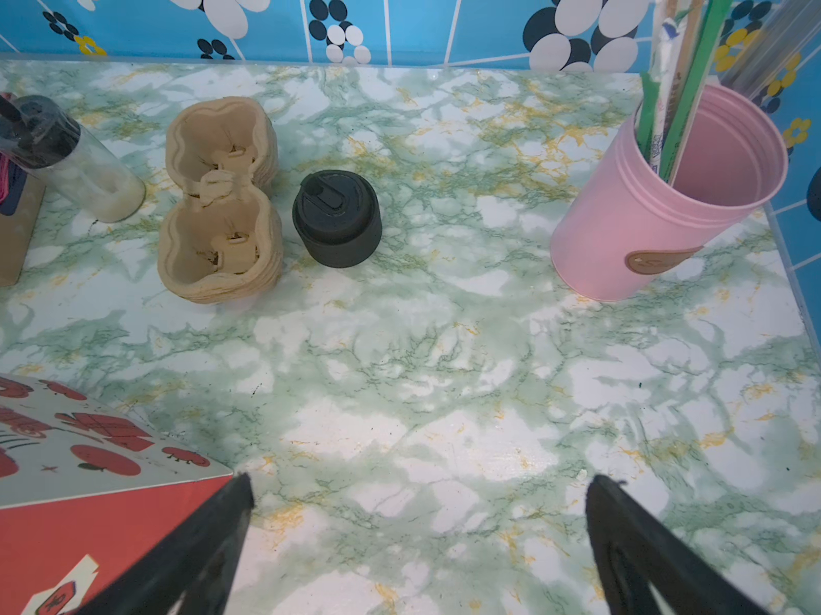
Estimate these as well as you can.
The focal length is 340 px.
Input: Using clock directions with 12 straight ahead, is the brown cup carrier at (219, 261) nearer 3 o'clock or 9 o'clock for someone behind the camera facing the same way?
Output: 9 o'clock.
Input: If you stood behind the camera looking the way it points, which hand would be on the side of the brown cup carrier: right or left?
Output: Left.
